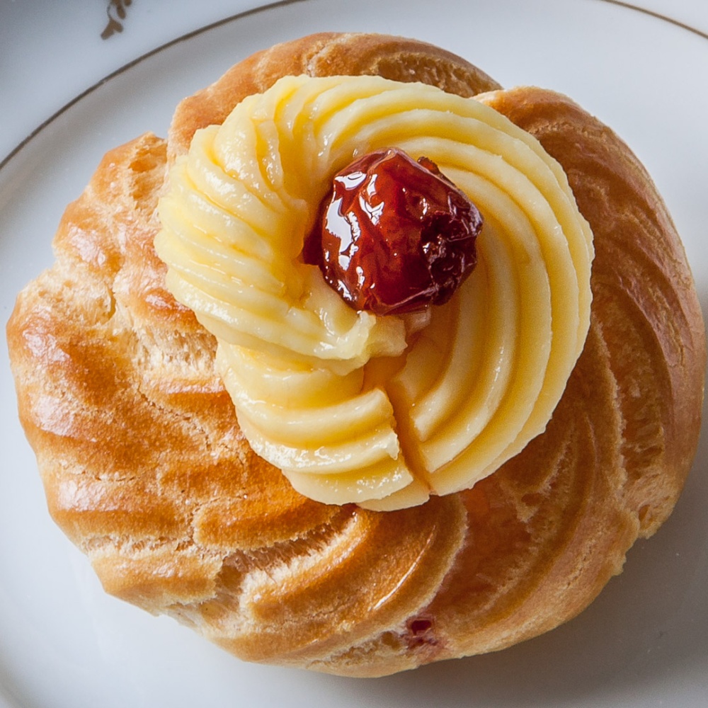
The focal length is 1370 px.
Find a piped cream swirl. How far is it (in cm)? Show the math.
Pixel: (347, 356)
Edges: (223, 126), (520, 448)
Apparent size = sqrt((520 - 223)^2 + (448 - 126)^2) = 438 px
True size ≈ 5.0 cm
Depth = focal length * true size / apparent size = 1370 * 5.0 / 438 = 15.6 cm
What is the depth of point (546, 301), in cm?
15.6
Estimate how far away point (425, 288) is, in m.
0.151
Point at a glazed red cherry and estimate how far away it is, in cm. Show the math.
Pixel: (394, 233)
Edges: (309, 238), (478, 232)
Apparent size = sqrt((478 - 309)^2 + (238 - 232)^2) = 169 px
True size ≈ 1.9 cm
Depth = focal length * true size / apparent size = 1370 * 1.9 / 169 = 15.4 cm
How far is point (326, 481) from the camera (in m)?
0.159
